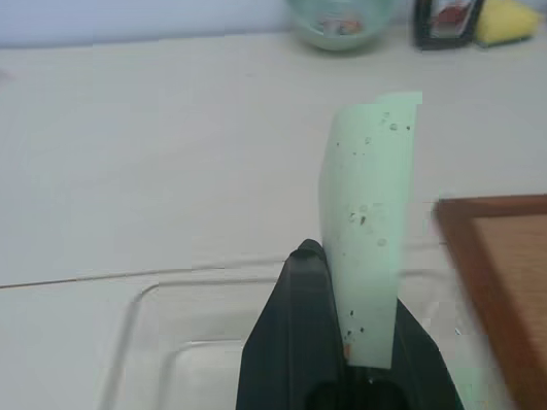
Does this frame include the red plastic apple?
no
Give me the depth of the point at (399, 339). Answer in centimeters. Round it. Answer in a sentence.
By my estimate, the point at (399, 339) is 6 cm from the camera.
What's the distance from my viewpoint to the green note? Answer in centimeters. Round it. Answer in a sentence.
Looking through the camera, the green note is about 7 cm away.
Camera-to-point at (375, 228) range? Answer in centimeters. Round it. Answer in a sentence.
The camera is separated from the point at (375, 228) by 7 cm.
